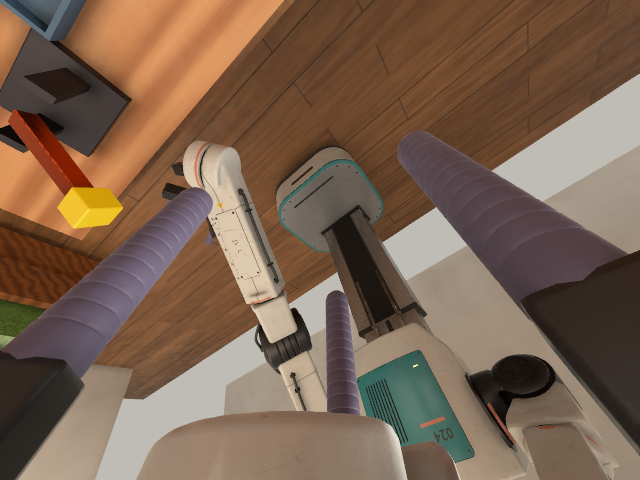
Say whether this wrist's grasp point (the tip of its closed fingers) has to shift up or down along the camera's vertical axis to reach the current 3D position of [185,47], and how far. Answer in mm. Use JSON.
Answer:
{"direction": "up", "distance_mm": 256}

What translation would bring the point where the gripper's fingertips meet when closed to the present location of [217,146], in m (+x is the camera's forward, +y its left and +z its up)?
(0.248, 0.172, 0.150)

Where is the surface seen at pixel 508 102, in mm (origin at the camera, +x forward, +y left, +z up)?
(1302, -1079, 787)

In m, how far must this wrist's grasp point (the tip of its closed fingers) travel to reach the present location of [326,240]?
1.113

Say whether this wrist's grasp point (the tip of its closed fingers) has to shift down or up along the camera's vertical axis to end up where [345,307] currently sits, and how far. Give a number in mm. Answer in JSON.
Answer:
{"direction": "down", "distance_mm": 58}

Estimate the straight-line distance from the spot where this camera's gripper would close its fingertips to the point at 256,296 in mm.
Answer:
339

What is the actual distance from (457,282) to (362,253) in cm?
148.8

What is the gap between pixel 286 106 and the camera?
107.4 centimetres

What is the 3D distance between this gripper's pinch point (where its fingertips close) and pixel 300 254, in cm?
163.0

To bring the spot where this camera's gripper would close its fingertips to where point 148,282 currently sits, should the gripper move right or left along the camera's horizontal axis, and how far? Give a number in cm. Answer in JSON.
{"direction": "left", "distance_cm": 5.6}

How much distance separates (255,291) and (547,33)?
1786mm

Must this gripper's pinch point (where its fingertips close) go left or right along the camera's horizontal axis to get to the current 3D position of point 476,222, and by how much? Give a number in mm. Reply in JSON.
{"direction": "right", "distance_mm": 39}

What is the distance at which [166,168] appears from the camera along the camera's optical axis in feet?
3.741

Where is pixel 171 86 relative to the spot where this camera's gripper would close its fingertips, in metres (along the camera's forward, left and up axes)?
(0.198, 0.218, 0.218)

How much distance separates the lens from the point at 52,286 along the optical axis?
3.637ft

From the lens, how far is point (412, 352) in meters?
0.554

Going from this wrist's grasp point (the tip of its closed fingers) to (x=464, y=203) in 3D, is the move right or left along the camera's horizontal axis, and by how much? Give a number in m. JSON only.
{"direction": "right", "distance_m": 0.040}

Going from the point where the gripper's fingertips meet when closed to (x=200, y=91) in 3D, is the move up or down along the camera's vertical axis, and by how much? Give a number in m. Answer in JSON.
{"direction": "up", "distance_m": 0.218}

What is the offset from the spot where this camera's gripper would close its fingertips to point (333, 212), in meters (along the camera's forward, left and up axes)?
(1.086, -0.076, 0.138)

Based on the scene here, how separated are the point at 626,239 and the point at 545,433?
7.082 ft
